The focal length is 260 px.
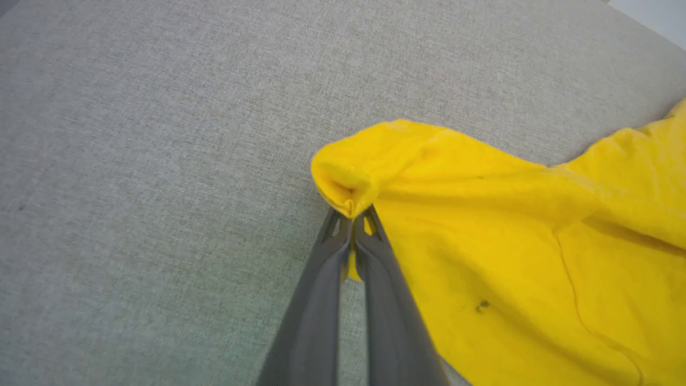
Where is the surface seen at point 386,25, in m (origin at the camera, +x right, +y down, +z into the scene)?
(0.030, -0.106, 0.174)

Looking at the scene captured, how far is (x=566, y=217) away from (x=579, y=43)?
0.179 meters

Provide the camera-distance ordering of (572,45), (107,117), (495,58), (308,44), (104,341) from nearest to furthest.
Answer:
1. (104,341)
2. (107,117)
3. (308,44)
4. (495,58)
5. (572,45)

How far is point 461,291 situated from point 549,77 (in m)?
0.173

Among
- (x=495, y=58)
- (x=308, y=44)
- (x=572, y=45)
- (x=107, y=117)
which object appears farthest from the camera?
(x=572, y=45)

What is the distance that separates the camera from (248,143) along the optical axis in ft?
0.431

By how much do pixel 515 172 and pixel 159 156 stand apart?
18.2 cm

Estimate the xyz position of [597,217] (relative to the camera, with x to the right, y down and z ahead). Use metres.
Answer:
(0.144, 0.020, 0.141)

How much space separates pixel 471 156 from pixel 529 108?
76mm

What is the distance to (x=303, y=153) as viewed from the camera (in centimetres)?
13.4

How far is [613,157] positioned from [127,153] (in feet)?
0.926

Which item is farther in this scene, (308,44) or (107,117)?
(308,44)

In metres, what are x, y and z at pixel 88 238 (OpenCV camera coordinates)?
(-0.109, 0.024, 0.108)

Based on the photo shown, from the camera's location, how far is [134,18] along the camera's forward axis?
14.9cm

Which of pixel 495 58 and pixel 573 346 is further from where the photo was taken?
pixel 495 58

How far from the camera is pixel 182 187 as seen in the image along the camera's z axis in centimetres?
12.0

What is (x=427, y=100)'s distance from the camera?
0.158 metres

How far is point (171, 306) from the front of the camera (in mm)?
107

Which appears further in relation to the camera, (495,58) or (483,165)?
(495,58)

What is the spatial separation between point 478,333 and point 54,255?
0.627ft

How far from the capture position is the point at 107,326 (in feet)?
0.331

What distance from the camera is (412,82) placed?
0.528 ft

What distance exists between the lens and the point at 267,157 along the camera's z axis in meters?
0.131
